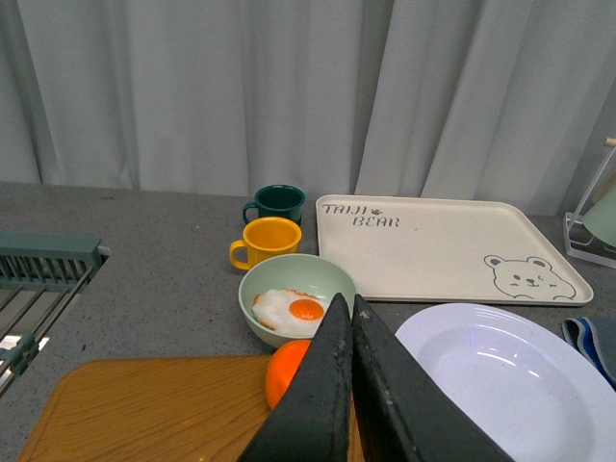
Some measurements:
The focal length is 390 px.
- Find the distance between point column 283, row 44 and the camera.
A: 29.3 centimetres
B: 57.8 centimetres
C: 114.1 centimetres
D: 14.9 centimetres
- B
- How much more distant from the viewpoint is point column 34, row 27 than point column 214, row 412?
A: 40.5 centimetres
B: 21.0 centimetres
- B
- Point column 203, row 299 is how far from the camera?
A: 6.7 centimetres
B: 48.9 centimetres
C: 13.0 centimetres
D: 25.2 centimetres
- B
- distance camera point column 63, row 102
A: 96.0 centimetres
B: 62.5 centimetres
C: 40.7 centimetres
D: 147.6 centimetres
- B
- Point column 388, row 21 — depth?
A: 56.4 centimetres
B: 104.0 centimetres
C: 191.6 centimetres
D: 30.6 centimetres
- A
